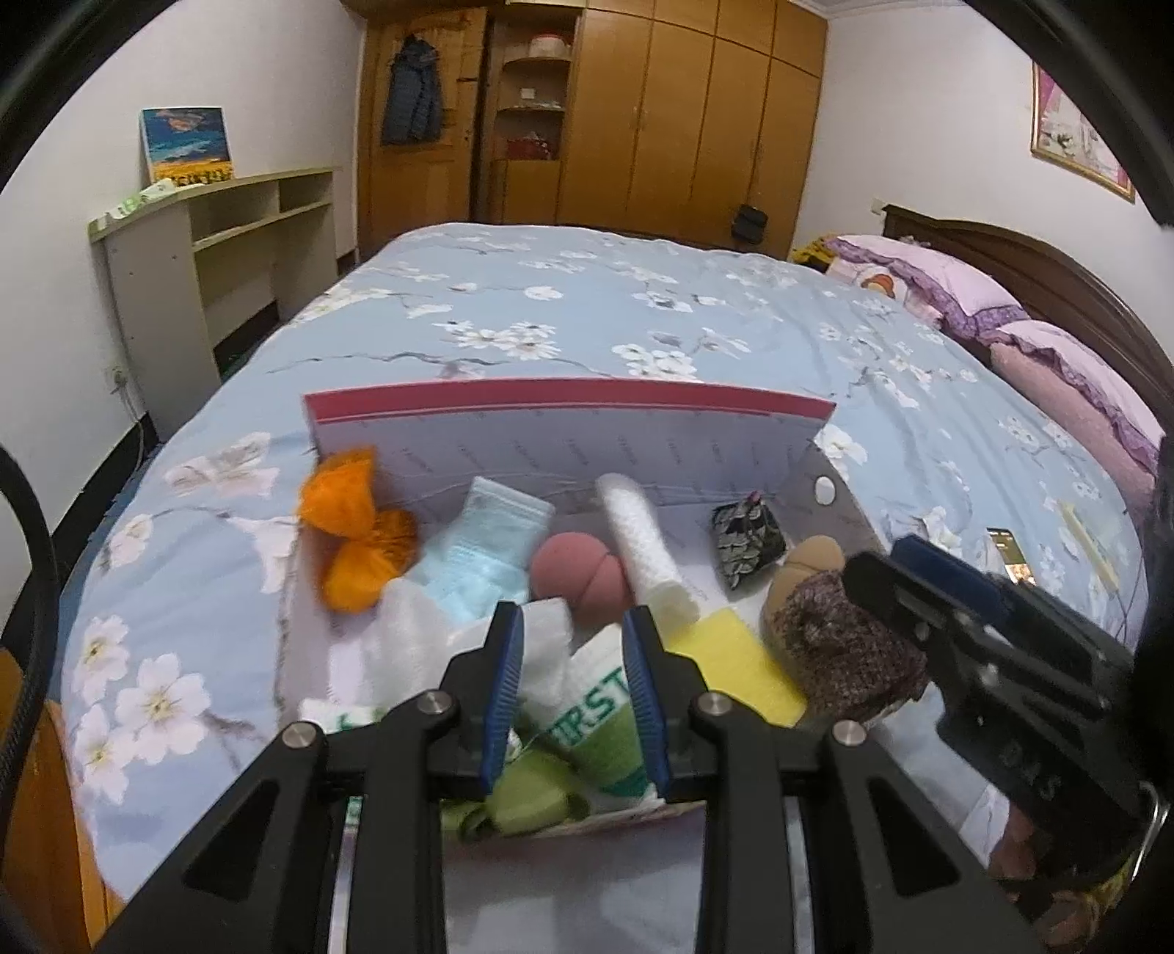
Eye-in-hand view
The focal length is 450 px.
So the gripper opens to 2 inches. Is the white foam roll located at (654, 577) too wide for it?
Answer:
no
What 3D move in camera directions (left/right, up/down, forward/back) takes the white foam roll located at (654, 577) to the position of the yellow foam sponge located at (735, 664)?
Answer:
1.5 inches right, 1.6 inches down, 0.2 inches forward
